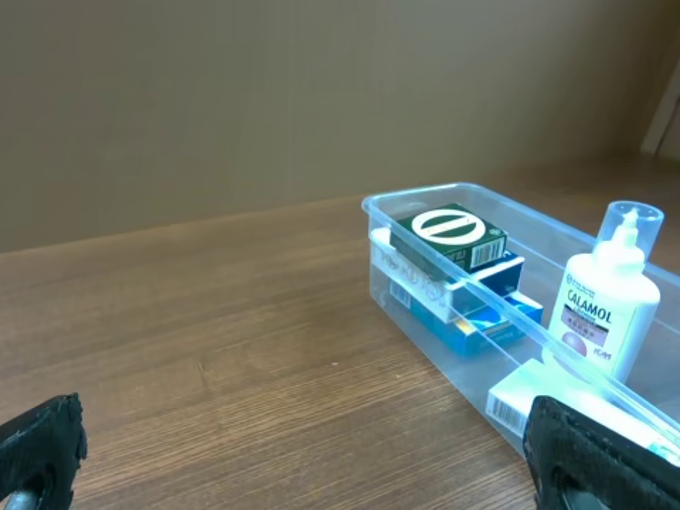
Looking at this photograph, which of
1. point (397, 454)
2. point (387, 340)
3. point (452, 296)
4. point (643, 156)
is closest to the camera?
point (397, 454)

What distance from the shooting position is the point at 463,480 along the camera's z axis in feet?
0.940

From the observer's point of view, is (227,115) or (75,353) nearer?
(75,353)

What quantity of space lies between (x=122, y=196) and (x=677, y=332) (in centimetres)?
56.9

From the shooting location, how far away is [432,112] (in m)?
0.722

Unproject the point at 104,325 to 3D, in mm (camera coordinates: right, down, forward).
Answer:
(-218, 65, 409)

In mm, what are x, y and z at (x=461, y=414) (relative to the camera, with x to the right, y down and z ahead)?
(86, 114, 334)

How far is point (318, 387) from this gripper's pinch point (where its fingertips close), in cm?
26.5

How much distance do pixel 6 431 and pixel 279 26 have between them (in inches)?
22.74

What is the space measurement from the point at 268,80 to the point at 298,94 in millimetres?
46

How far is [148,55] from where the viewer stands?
1.659 feet

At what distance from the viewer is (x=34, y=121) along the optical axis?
1.579 ft

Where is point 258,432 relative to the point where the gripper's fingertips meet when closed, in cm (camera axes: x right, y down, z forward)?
(-4.8, 8.7, 21.5)

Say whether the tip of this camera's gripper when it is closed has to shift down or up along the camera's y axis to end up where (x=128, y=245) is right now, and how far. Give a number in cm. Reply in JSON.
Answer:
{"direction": "up", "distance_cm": 4.5}

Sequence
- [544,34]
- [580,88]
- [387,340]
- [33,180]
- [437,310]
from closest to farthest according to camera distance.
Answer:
[437,310]
[387,340]
[33,180]
[544,34]
[580,88]

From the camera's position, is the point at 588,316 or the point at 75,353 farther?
the point at 75,353

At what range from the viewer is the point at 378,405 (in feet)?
1.104

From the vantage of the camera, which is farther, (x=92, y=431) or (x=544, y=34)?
(x=544, y=34)

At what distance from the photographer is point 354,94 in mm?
646

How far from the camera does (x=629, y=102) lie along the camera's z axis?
922 mm

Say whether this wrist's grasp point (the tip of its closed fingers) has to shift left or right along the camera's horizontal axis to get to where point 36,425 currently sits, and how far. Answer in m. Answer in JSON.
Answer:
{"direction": "left", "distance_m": 0.045}

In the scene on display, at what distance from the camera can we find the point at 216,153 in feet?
1.947

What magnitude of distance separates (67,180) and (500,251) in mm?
484

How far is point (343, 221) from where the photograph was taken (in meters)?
0.632

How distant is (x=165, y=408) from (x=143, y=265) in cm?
23.0

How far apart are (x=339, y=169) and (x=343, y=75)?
5.21 inches

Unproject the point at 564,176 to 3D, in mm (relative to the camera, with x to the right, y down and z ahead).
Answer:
(388, -137, 825)
